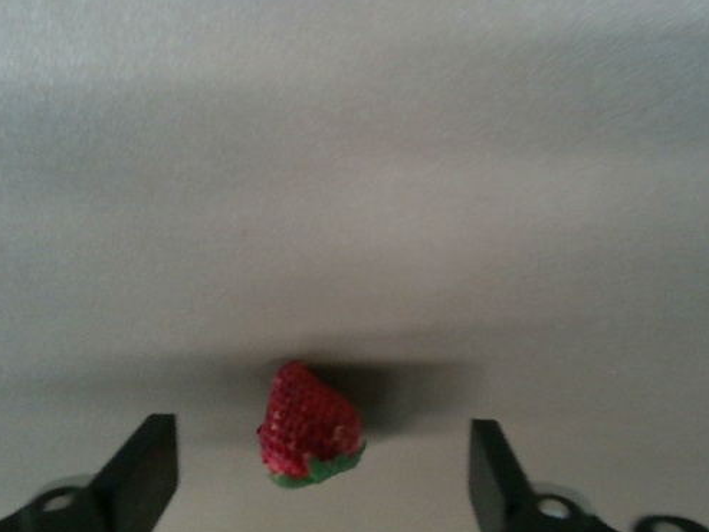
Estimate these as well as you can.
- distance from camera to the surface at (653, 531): 101 millimetres.
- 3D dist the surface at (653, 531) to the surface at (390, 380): 91 millimetres.
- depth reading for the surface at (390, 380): 181 millimetres.
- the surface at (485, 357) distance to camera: 177 millimetres.
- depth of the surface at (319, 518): 203 millimetres.
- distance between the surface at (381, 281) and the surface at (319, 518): 95 millimetres.
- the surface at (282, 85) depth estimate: 151 millimetres.
